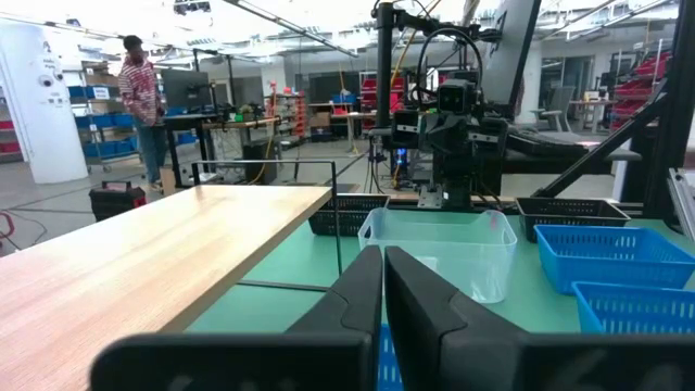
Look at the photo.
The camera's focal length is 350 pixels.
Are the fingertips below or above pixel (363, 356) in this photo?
Above
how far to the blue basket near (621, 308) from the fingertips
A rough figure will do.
Approx. 36 centimeters
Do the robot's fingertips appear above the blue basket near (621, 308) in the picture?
Yes
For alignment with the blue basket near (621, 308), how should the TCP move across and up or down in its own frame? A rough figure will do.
Right: 26 centimeters; down: 17 centimeters
